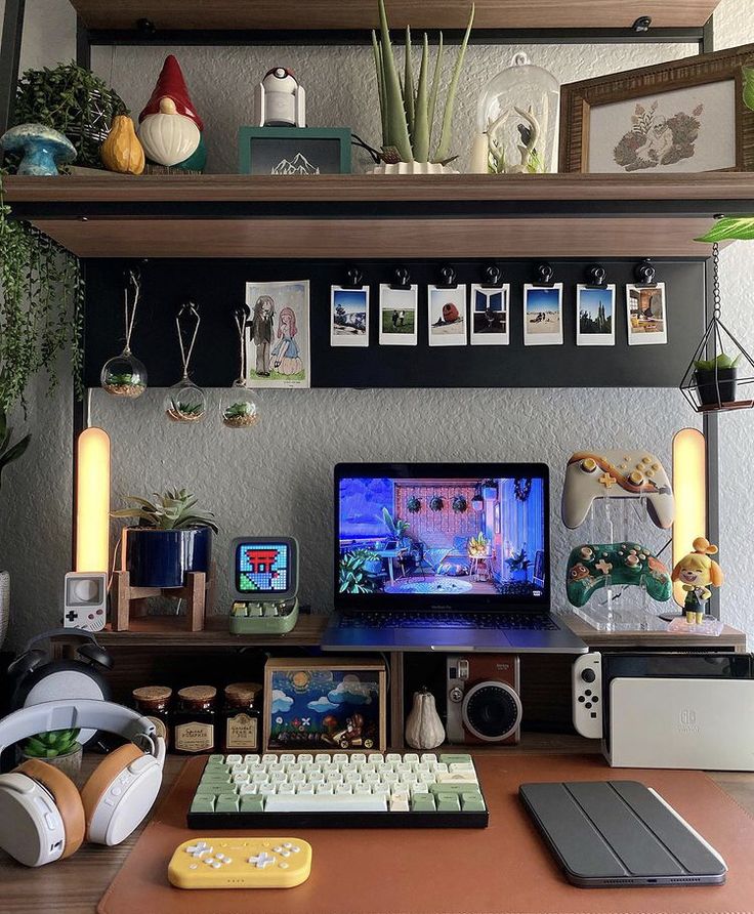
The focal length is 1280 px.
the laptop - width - 28 cm.
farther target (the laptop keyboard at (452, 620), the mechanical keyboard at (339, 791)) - The laptop keyboard.
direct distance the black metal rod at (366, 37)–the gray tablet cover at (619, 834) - 109 cm.
